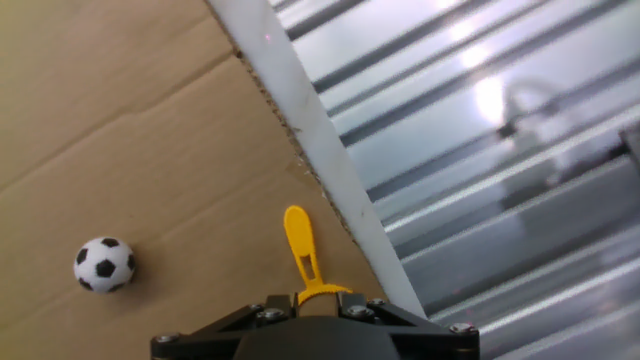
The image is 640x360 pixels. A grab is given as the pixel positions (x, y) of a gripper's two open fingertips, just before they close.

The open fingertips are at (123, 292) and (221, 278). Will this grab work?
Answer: No

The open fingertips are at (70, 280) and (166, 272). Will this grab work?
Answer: Yes

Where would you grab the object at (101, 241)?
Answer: [[107, 220], [126, 303]]

